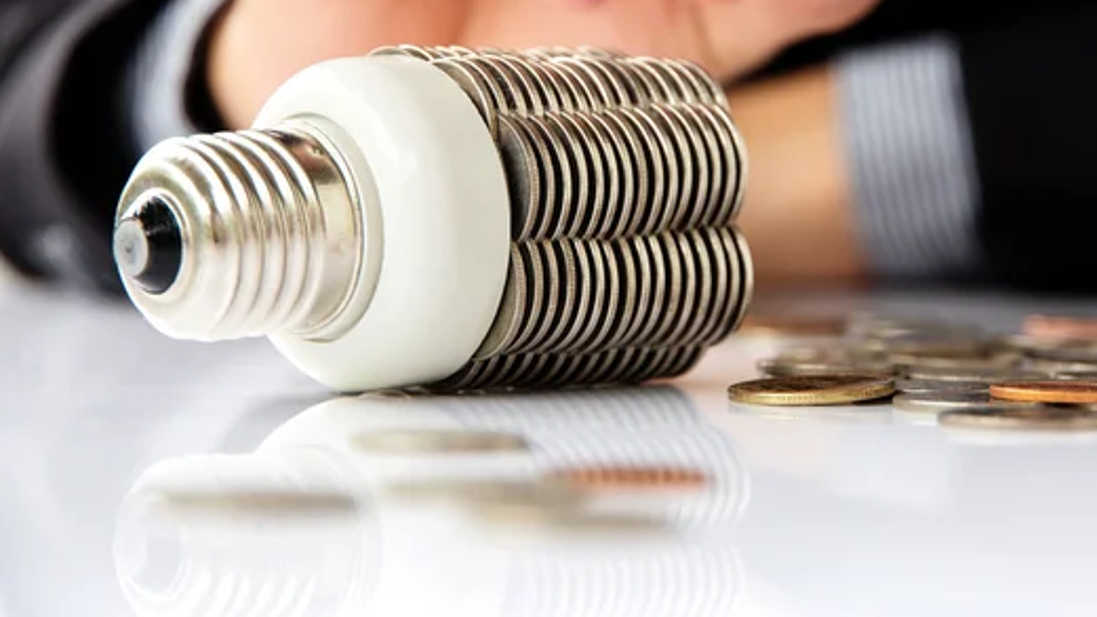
the striped shirt cuff @ column 910, row 158 camera range = 59.7 cm
the coin @ column 439, row 441 real-world length = 2.1 cm
Euclidean distance the striped shirt cuff @ column 910, row 158 to the coin @ column 439, row 441 = 32.5 cm
